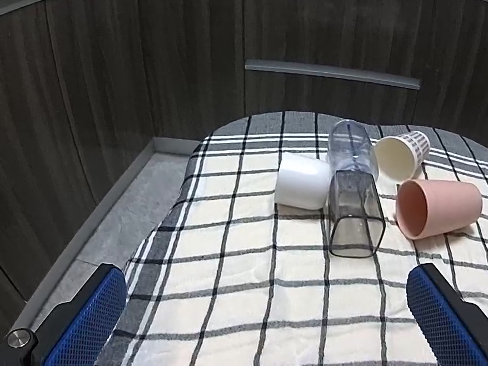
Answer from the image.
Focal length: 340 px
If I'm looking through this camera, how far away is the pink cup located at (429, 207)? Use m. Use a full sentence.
The pink cup located at (429, 207) is at a depth of 0.362 m.

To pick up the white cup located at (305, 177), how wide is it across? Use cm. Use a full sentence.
A grasp on the white cup located at (305, 177) requires a jaw opening of about 6.4 cm.

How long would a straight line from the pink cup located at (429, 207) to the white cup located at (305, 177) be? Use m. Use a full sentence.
The straight-line distance between the pink cup located at (429, 207) and the white cup located at (305, 177) is 0.154 m.

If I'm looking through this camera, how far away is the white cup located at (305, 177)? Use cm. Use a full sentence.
The z-distance from the camera to the white cup located at (305, 177) is 41.4 cm.

